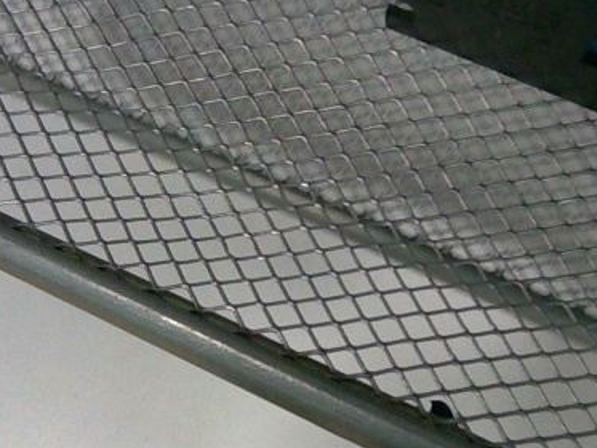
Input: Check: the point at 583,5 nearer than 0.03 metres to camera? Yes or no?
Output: No
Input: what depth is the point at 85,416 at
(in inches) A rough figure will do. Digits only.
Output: 7
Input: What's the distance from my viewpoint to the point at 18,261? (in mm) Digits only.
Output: 80
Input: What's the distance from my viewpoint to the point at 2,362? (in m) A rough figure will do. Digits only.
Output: 0.19
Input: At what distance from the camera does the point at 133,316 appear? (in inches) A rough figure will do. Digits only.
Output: 3
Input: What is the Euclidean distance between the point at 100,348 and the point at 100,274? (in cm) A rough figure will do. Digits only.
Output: 11
